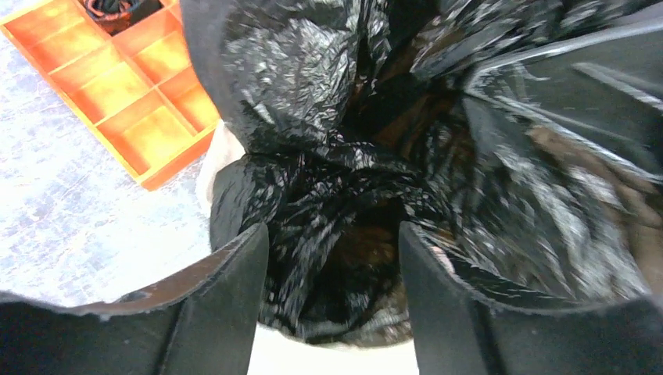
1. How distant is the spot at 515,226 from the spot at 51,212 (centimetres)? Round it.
Approximately 50 cm.
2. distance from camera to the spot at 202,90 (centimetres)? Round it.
Its depth is about 47 cm.
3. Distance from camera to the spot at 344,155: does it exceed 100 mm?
yes
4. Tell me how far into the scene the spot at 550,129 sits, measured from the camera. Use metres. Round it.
Estimated at 0.13 m.
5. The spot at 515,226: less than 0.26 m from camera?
yes
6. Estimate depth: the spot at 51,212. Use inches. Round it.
Approximately 16 in.
